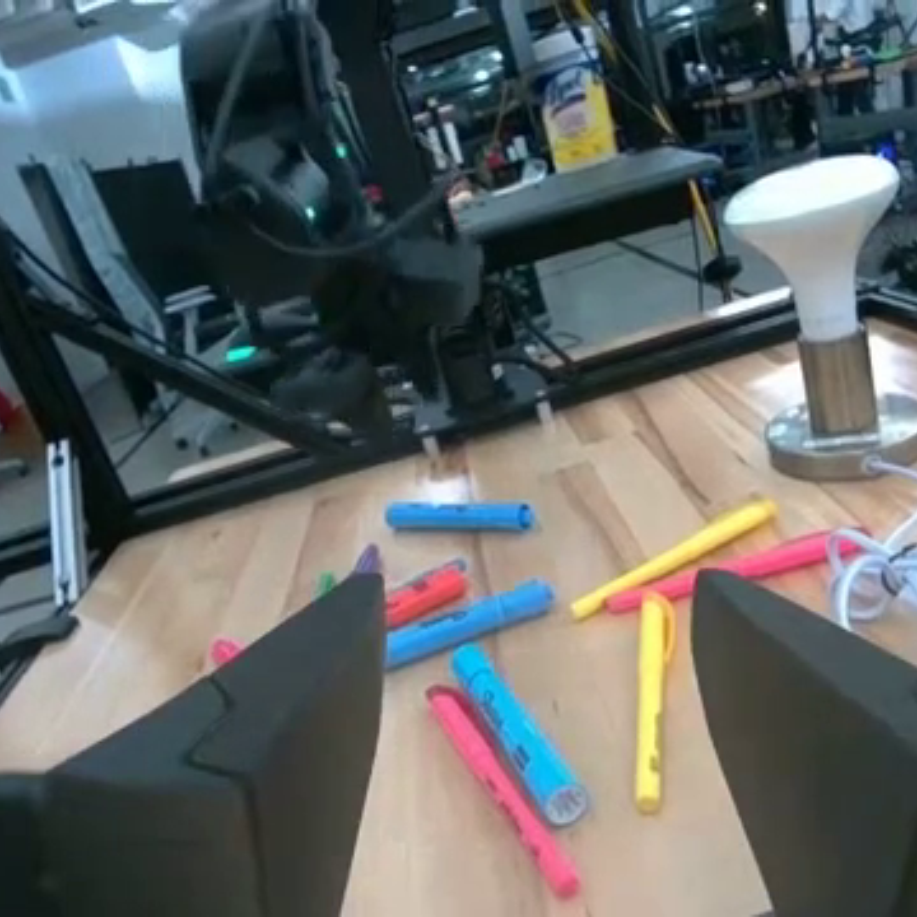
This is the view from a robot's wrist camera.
Which way would you flick the red-pink marker at (798, 551), left or right from the camera's view, to shrink its gap to the blue marker at (556, 788)?

left

Would a left-to-right scan of this photo reach the red-pink marker at (798, 551) before the blue marker at (556, 788)?

no

Viewing this photo on a small screen that starts at the top and scrolls down, which of the blue marker at (556, 788) or the red-pink marker at (798, 551) comes into view first?

the red-pink marker

If the image were displayed upside down on a monitor, which of the red-pink marker at (798, 551) or the blue marker at (556, 788) would a viewer see further up the screen?

the blue marker

